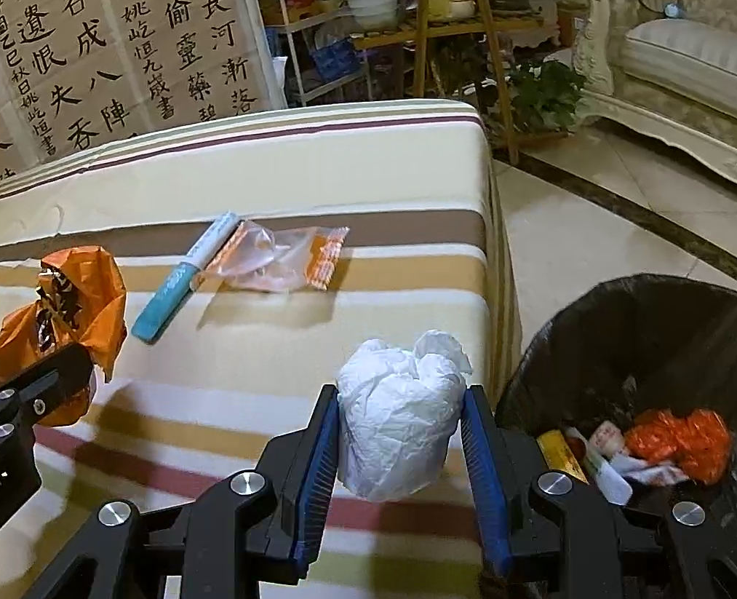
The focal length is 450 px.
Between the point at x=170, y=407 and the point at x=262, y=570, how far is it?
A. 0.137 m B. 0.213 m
A

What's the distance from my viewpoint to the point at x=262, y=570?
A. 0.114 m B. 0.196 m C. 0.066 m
C

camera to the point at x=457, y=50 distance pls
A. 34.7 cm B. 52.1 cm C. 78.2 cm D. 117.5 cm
D

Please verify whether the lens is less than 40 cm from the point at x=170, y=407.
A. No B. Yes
B

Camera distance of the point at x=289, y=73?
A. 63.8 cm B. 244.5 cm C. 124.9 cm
C

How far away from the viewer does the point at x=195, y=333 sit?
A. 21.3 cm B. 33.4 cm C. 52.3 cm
A

